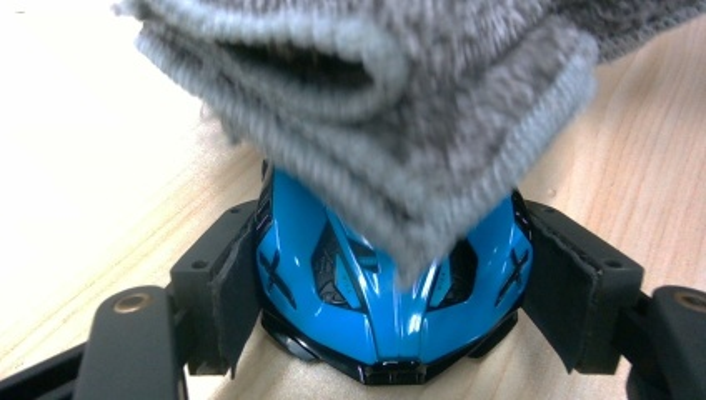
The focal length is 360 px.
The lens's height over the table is 0.102 m.
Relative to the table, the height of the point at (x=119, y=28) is 0.000 m.
